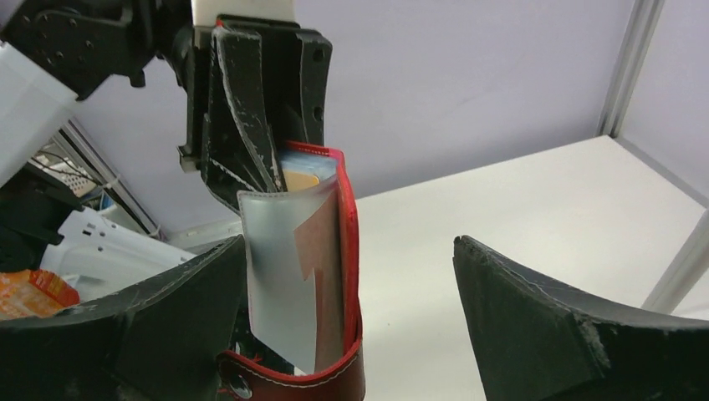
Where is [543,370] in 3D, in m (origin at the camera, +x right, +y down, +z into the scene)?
(0.042, 0.037, 0.080)

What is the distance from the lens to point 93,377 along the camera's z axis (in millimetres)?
62

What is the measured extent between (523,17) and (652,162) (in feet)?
1.221

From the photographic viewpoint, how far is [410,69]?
643 mm

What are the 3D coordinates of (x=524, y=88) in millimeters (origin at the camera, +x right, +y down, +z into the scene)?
(335, -220, 700)

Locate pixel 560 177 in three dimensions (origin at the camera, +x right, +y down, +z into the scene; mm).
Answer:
(402, -47, 694)

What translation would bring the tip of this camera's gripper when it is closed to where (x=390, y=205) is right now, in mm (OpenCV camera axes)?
(77, -8, 584)

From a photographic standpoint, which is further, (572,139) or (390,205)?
(572,139)

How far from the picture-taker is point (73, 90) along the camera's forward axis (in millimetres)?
257

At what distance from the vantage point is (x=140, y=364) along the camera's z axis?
0.075 m

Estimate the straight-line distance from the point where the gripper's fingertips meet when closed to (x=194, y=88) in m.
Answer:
0.127

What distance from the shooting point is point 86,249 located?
0.381 meters

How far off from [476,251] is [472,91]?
0.638m

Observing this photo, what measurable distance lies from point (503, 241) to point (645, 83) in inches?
16.10

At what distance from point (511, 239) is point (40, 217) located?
0.640m

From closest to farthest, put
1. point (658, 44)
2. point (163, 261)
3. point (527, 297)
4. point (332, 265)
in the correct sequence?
point (527, 297), point (332, 265), point (163, 261), point (658, 44)

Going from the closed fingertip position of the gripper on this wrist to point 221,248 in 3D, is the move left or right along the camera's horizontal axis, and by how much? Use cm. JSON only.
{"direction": "left", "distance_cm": 4.4}

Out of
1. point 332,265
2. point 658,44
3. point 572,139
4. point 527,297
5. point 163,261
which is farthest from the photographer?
point 572,139

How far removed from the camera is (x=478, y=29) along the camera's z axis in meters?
0.613

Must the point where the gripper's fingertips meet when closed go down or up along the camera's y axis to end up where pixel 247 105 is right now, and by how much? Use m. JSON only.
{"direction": "up", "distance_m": 0.066}

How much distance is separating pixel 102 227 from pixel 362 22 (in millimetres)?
469

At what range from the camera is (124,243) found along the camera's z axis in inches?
16.06

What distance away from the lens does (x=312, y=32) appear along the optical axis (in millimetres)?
210

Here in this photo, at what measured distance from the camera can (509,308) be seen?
9.6cm

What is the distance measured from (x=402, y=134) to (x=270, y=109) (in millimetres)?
539

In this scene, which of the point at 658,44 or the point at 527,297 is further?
the point at 658,44
